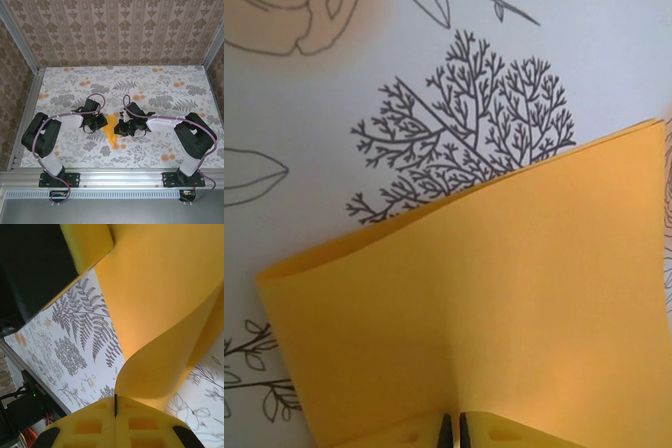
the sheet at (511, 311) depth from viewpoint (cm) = 9.3
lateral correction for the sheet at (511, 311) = right
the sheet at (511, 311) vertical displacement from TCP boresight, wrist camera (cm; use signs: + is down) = -2.3
